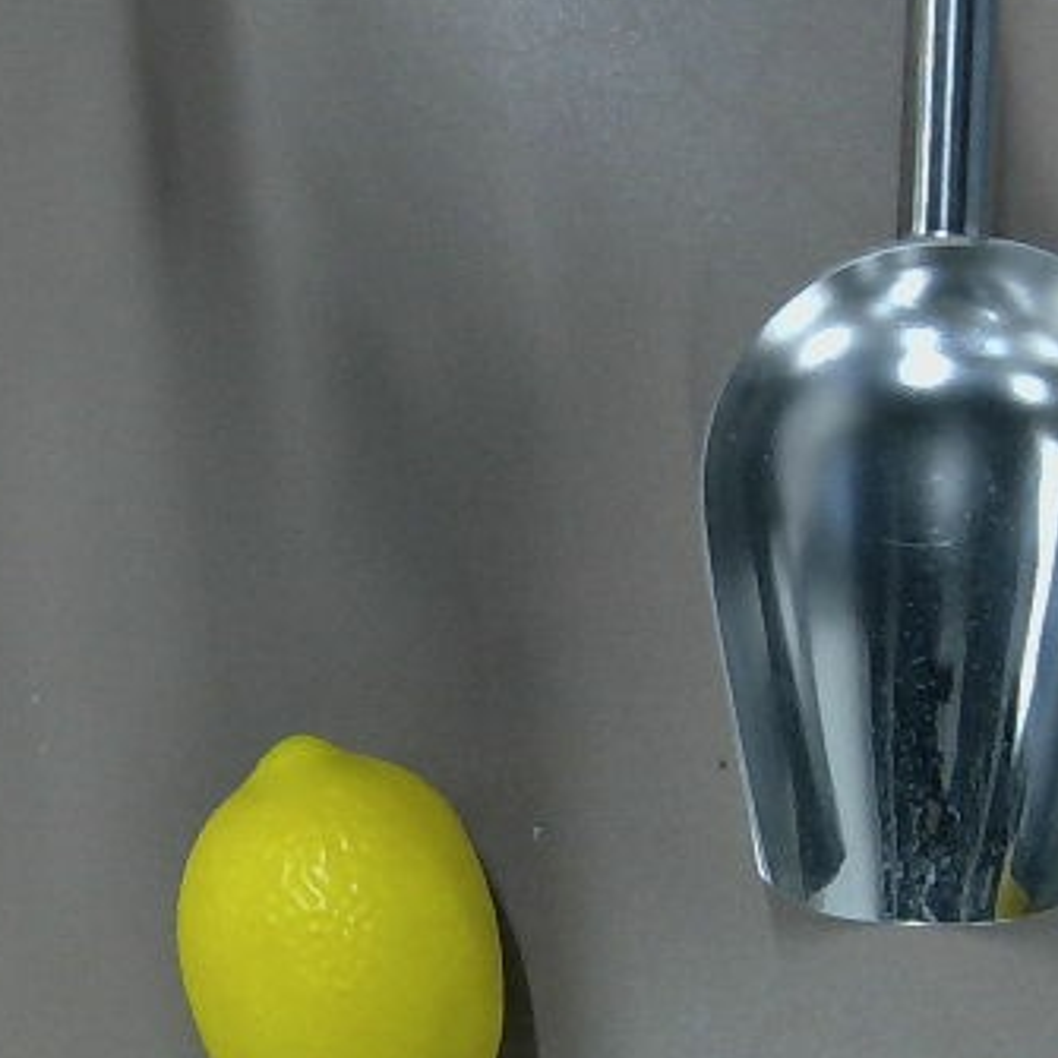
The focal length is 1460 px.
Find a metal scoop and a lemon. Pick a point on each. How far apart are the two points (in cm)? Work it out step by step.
Metal scoop: at (949, 440), depth ~ 29.0 cm
Lemon: at (339, 914), depth ~ 28.2 cm
Difference across the image ~ 15.1 cm
Depth difference = 29.0 - 28.2 = 0.8 cm
Distance = sqrt(difference across the image**2 + depth difference**2) = sqrt(15.1**2 + 0.8**2) = 15.1 cm
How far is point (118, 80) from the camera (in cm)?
35.8
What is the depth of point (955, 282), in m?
0.285
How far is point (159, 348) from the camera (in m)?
0.354
